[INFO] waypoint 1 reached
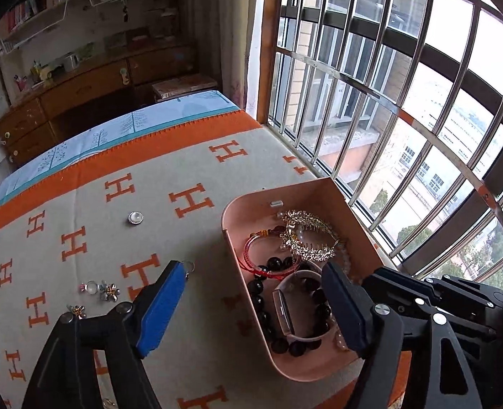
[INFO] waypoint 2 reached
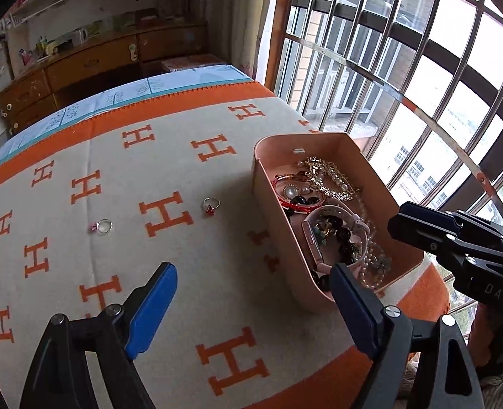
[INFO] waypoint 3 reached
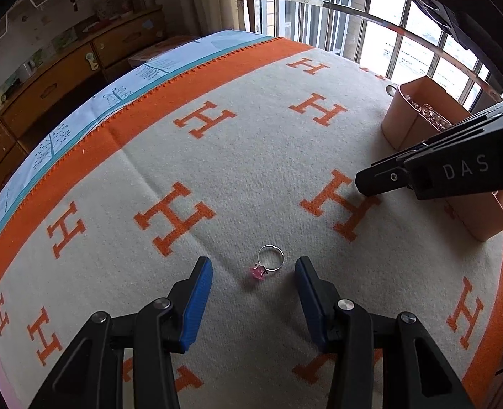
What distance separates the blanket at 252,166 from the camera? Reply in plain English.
In camera coordinates, the blanket at 252,166 has a depth of 16.6cm.
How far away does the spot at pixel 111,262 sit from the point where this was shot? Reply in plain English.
From the viewpoint of this photo, the spot at pixel 111,262 is 13.2cm away.
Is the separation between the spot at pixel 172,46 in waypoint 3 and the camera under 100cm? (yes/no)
yes
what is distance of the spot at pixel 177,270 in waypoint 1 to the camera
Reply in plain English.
As far as I can tell, the spot at pixel 177,270 in waypoint 1 is 10.6cm from the camera.
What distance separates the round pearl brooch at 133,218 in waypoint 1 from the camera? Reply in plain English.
The round pearl brooch at 133,218 in waypoint 1 is at a depth of 24.0cm.
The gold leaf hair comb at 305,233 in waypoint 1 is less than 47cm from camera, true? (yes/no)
yes
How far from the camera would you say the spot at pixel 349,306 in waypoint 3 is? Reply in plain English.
The camera's distance to the spot at pixel 349,306 in waypoint 3 comes out to 7.2cm.
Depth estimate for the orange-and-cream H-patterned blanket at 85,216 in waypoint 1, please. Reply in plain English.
The camera sees the orange-and-cream H-patterned blanket at 85,216 in waypoint 1 at a depth of 24.0cm.
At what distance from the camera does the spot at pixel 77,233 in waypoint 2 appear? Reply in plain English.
The range from the camera to the spot at pixel 77,233 in waypoint 2 is 17.7cm.
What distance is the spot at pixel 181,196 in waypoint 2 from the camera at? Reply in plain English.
As far as I can tell, the spot at pixel 181,196 in waypoint 2 is 22.1cm from the camera.
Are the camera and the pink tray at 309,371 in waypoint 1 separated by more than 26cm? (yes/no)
no
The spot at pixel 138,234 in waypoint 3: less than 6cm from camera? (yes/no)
no
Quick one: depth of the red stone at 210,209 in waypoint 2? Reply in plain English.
Along the camera's viewing axis, the red stone at 210,209 in waypoint 2 is 21.1cm out.
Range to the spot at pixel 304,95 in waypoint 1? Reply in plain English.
Measured from the camera, the spot at pixel 304,95 in waypoint 1 is 76.4cm away.
